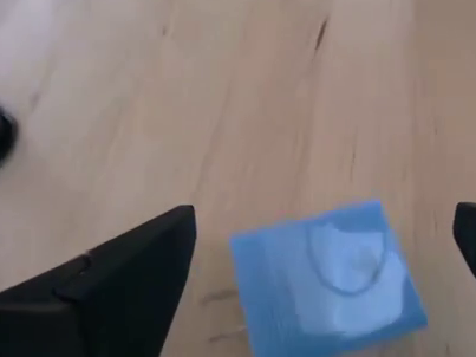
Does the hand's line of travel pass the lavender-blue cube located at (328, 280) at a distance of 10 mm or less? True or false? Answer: false
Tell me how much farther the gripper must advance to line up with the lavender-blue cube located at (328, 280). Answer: around 0.2 in
